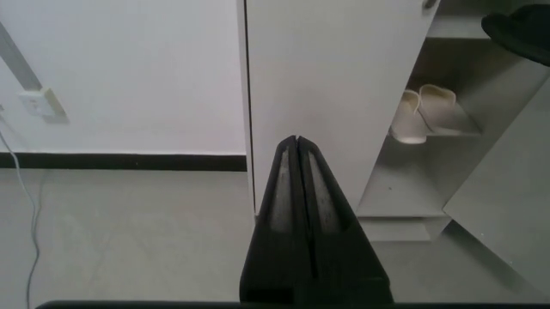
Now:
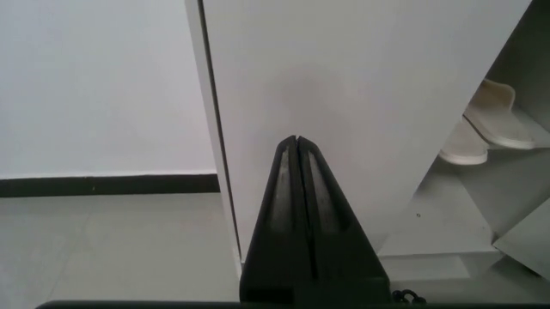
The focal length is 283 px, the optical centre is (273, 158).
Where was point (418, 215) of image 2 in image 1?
[389, 187]
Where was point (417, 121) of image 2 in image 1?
[371, 111]
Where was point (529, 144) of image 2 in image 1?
[458, 132]
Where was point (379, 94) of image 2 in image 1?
[348, 95]
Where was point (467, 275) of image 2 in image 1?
[428, 237]
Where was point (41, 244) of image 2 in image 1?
[100, 204]
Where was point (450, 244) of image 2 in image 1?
[411, 207]
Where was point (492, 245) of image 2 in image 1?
[442, 209]
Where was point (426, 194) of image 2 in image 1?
[397, 173]
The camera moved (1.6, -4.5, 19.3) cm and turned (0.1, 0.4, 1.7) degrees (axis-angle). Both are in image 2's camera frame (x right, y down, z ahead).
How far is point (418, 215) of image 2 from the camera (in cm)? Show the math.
In image 1: (389, 187)
Lens distortion: small
Without the rotation = (389, 187) rotated by (-0.1, -0.4, -1.7) degrees = (388, 184)
Shift in y = 184 - 215 = -31 px
Pixels from centre = 184 - 158 = 26 px
Depth = (focal length * move down - pixels from centre * move ahead) / shift = (283 * (-4.5) - 26 * 19.3) / (-31) = (-1273.5 - 501.8) / (-31) = -1775.3 / (-31) = 57.3 cm
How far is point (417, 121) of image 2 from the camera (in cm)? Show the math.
In image 1: (371, 111)
Lens distortion: small
Without the rotation = (371, 111) rotated by (-0.1, -0.4, -1.7) degrees = (367, 109)
Shift in x = 367 - 417 = -50 px
Pixels from centre = 367 - 273 = 94 px
Depth = (focal length * move right - pixels from centre * move ahead) / shift = (283 * 1.6 - 94 * 19.3) / (-50) = (452.8 - 1814.2) / (-50) = -1361.4 / (-50) = 27.2 cm
